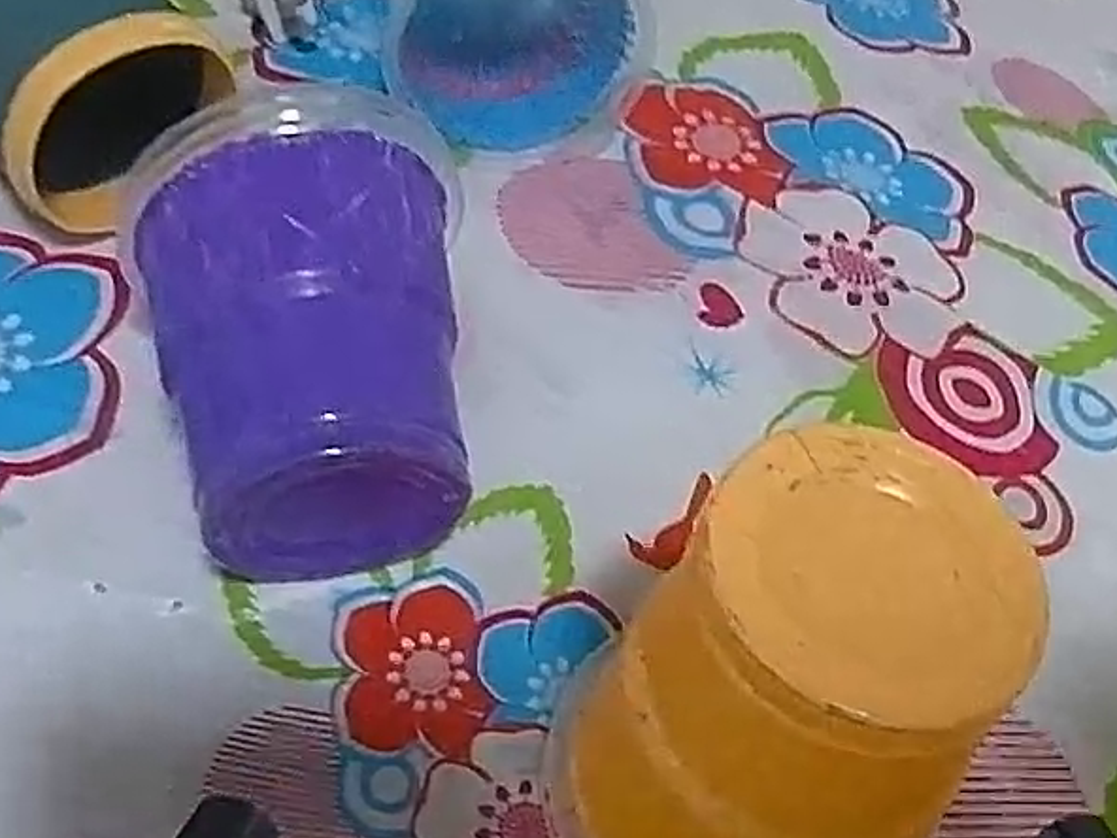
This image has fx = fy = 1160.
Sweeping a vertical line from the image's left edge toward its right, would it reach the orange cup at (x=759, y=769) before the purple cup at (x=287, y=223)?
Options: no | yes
no
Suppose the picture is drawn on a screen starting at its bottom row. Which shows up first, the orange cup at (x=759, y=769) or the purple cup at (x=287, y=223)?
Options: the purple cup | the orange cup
the orange cup
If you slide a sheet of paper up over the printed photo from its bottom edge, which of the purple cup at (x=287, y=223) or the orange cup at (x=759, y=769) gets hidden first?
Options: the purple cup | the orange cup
the orange cup
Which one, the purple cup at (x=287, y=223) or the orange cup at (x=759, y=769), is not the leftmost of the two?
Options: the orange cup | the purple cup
the orange cup
